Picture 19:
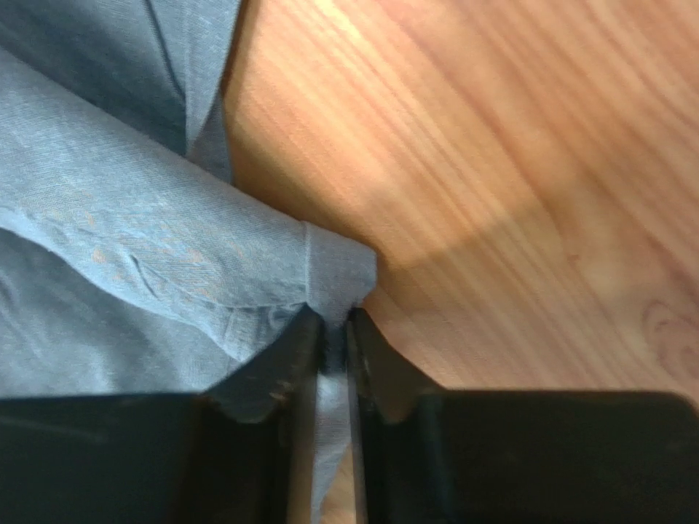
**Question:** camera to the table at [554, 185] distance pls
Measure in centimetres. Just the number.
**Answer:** 10.3

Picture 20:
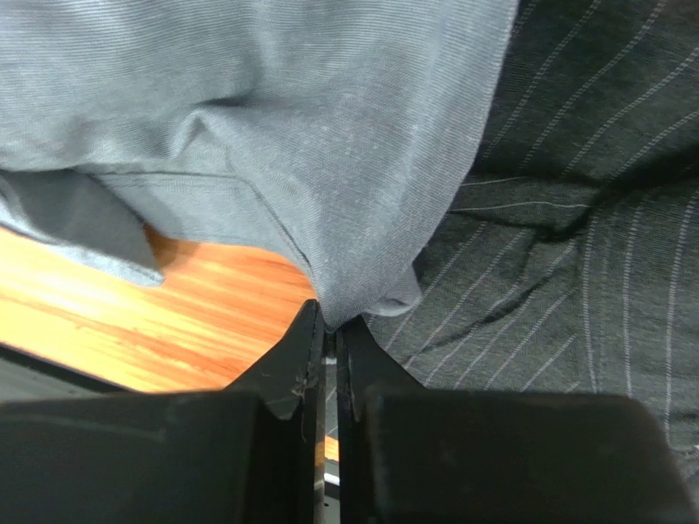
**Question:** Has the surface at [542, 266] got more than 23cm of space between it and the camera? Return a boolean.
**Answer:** false

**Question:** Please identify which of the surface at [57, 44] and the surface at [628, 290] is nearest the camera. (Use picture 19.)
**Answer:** surface at [628, 290]

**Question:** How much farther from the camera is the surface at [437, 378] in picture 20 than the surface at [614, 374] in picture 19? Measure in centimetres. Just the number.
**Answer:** 7.3

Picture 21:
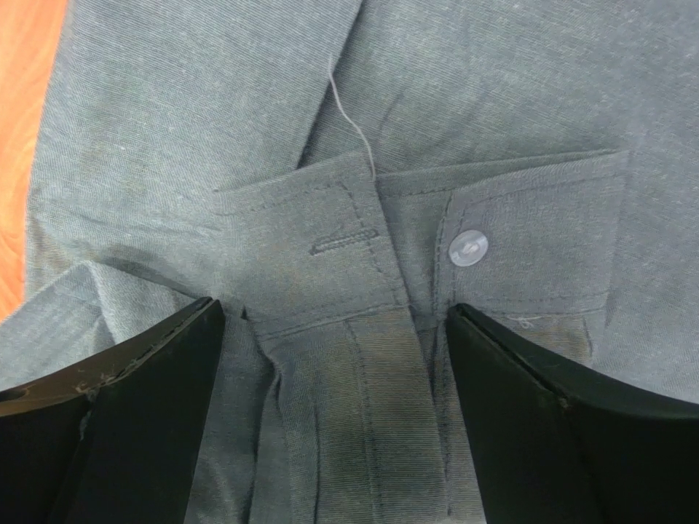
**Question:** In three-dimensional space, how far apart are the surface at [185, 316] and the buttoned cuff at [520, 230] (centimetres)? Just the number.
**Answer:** 9.8

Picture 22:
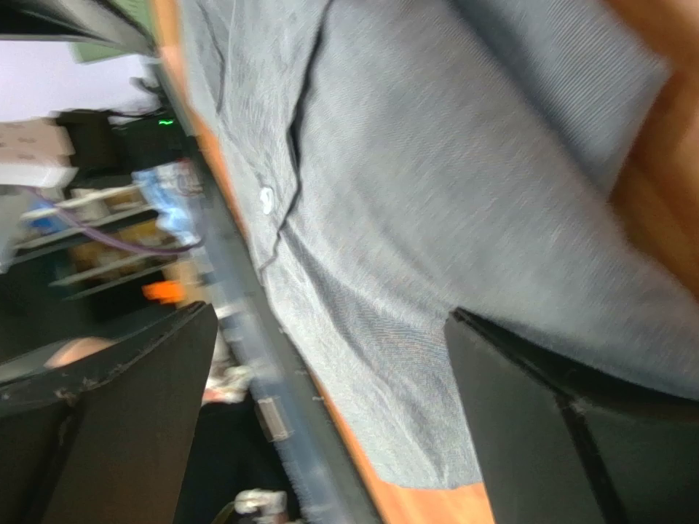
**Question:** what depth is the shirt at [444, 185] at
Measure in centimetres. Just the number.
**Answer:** 11.3

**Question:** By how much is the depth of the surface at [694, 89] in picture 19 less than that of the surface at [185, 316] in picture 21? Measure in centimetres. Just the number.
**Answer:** 4.5

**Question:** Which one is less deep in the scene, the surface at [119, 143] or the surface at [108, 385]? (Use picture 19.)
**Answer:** surface at [119, 143]

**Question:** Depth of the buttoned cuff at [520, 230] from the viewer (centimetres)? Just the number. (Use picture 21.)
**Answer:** 13.7

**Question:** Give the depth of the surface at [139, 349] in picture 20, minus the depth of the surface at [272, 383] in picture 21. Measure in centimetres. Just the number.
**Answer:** 13.0

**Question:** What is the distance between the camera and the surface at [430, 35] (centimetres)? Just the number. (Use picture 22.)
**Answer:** 10.3

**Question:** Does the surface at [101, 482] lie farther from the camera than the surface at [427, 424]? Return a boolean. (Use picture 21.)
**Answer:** false

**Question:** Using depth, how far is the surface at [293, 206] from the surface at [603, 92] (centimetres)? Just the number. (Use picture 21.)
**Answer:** 8.9

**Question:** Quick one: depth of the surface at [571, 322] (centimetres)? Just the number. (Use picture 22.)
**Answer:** 9.5

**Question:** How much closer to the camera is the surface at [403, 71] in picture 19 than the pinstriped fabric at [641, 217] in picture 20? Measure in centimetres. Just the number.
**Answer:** 2.4

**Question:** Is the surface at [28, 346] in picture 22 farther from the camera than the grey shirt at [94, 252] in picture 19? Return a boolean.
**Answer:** true

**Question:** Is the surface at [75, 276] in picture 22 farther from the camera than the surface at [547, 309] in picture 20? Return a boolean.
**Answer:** true

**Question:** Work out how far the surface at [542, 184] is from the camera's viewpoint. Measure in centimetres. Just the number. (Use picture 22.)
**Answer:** 9.2

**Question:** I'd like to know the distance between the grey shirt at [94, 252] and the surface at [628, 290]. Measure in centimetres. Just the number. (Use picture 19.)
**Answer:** 15.9

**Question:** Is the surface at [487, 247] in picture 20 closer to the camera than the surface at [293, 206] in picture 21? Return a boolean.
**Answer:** false

